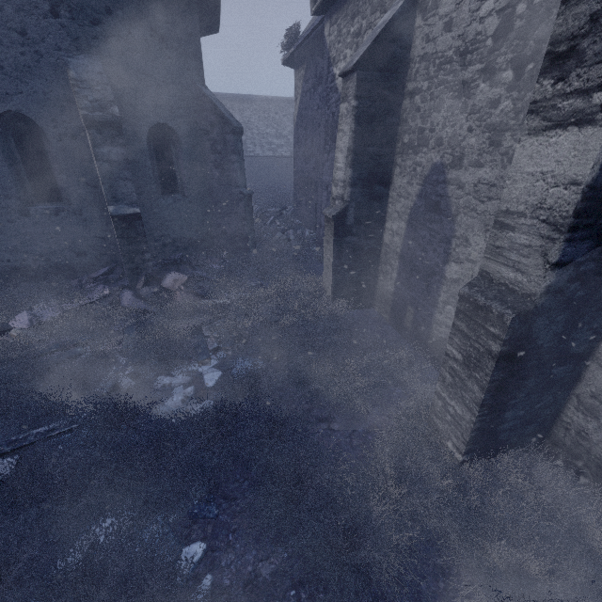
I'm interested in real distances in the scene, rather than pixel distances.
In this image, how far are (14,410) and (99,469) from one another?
1.95m

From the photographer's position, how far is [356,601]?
2502 millimetres

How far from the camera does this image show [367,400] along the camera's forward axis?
4.47m

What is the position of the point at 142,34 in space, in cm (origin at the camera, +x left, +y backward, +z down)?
(375, -713, -632)

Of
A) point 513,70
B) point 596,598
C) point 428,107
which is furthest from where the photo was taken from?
point 428,107

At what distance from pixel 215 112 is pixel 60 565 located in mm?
9774

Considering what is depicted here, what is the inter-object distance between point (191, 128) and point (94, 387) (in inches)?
299

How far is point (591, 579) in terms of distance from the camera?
254 cm

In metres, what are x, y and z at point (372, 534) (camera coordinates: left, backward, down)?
(-0.68, -2.87, 2.23)

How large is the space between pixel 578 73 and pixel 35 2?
901 cm

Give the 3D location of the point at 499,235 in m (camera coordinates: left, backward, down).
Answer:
(-1.78, -2.71, -0.59)

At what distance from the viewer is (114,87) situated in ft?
22.8

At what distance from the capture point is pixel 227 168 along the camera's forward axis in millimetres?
9289

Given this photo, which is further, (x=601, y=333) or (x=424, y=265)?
(x=424, y=265)

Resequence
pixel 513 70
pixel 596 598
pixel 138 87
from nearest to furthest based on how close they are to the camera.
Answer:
1. pixel 596 598
2. pixel 513 70
3. pixel 138 87

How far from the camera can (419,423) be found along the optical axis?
3.97 m

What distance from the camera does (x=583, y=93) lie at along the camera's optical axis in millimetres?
1997

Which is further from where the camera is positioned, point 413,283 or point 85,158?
point 85,158

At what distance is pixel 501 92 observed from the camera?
12.1 feet

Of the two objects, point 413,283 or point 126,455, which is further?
point 413,283

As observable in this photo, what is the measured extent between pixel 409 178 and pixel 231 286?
4.67m

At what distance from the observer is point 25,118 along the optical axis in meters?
6.64

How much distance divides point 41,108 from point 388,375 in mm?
8994
